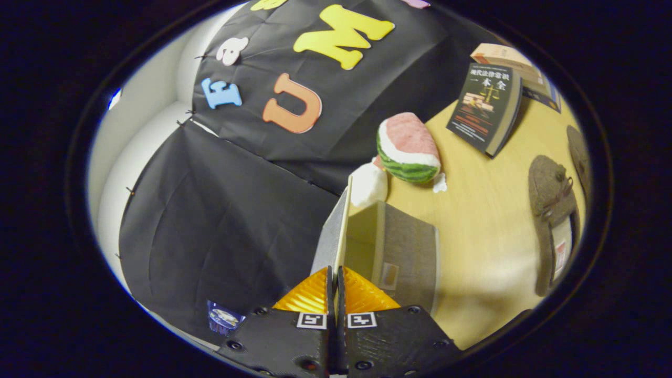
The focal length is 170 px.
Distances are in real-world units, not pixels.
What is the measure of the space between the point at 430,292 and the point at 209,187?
1.160 meters

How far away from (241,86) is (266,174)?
2.179ft

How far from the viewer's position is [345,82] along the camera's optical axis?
545 mm

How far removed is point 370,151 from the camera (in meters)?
0.785

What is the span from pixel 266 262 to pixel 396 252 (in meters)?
0.874

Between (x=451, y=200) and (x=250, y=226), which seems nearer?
(x=451, y=200)

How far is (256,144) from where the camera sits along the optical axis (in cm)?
95.2

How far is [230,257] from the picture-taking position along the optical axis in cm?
73.8

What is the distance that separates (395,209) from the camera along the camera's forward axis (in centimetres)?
24.7

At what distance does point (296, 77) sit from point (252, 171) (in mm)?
686

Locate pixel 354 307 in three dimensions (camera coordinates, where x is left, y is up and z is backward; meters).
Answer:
(-0.008, -0.079, -0.078)

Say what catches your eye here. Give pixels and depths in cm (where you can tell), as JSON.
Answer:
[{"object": "grey fabric box", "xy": [407, 252], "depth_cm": 21.7}, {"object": "brown felt shoe", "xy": [551, 210]}, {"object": "plush watermelon slice", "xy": [408, 148], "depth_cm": 35.4}, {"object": "dark book", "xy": [485, 107]}, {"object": "wooden table", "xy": [488, 231]}]

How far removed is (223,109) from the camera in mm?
795

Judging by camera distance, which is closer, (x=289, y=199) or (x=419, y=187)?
(x=419, y=187)

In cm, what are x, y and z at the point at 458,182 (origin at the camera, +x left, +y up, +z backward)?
(-26.1, 2.5, -31.1)

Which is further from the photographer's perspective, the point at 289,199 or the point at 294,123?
the point at 289,199

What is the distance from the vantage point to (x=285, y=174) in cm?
102.7

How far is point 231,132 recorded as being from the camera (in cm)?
91.4
